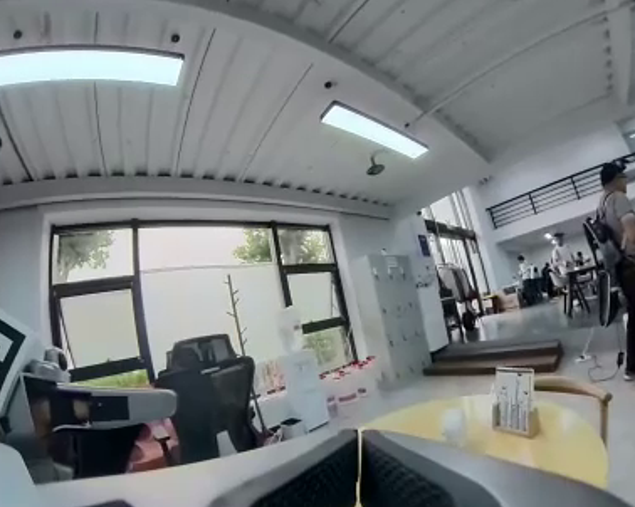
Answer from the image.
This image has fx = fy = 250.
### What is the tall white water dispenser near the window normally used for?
It is used for dispensing drinking water.

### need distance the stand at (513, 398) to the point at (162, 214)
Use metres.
The direct distance between the stand at (513, 398) and the point at (162, 214) works out to 3.34m.

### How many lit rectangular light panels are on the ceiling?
Two

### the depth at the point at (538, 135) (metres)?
Looking through the camera, the point at (538, 135) is about 2.52m away.

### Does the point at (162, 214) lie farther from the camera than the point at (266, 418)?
Yes.

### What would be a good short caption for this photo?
Bright workspace with a high ceiling

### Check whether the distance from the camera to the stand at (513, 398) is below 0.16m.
No.

